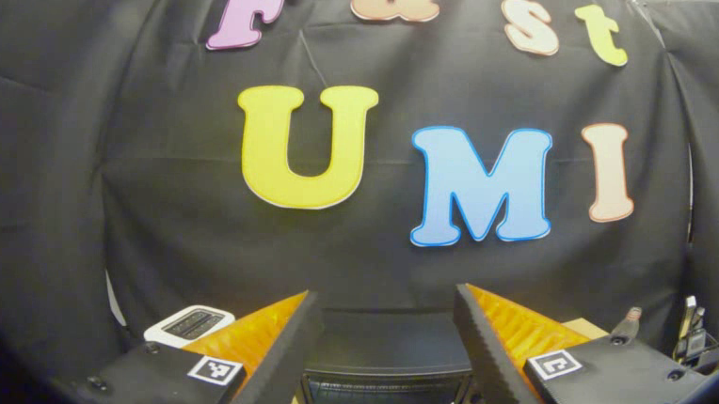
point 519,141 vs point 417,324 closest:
point 417,324
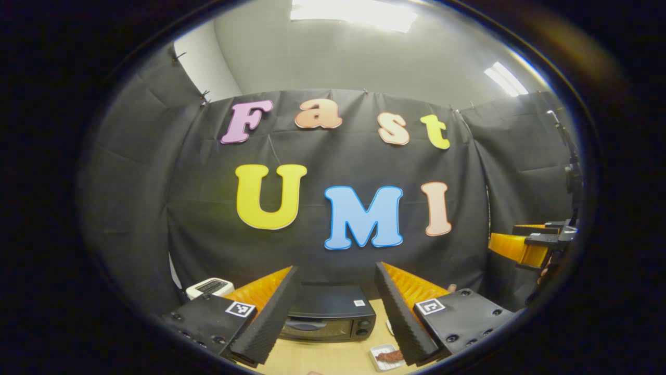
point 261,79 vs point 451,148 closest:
point 451,148
